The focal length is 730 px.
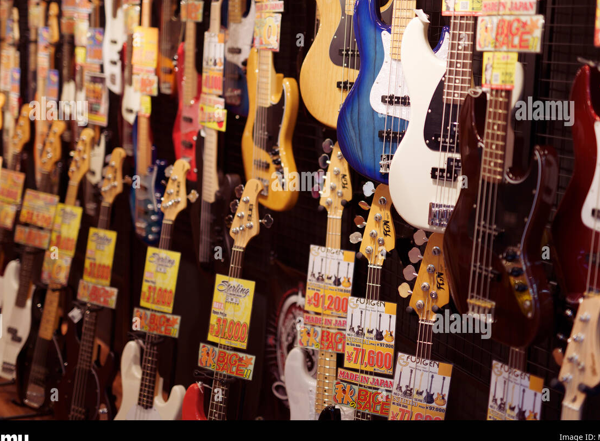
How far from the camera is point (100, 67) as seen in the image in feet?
12.0

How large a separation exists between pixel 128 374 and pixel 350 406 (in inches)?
46.6

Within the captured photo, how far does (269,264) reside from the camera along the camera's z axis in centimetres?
297

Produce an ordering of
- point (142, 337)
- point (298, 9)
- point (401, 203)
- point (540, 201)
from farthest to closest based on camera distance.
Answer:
point (142, 337)
point (298, 9)
point (401, 203)
point (540, 201)

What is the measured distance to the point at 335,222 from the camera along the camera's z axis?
2.56 metres

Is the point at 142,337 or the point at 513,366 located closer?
the point at 513,366

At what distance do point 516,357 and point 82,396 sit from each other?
7.15 ft

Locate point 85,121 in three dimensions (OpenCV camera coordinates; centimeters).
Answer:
(-111, -51, 378)

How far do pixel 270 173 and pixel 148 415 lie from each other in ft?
3.85

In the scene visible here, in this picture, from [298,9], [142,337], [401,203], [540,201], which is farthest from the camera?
[142,337]

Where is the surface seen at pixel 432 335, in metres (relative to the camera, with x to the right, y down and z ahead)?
(0.41, 0.36, 2.29)

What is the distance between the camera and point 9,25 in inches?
170

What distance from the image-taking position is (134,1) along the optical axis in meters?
3.41

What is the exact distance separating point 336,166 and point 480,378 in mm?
843

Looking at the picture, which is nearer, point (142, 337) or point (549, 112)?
point (549, 112)

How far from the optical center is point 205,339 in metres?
3.33

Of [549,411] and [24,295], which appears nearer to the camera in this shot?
[549,411]

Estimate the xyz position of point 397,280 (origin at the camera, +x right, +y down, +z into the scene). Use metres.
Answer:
(0.34, 0.21, 2.52)

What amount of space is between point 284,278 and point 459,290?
37.6 inches

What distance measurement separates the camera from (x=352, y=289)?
2.55m

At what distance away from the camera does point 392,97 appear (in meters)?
2.24

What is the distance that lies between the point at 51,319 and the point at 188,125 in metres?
1.30

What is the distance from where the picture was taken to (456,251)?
80.3 inches
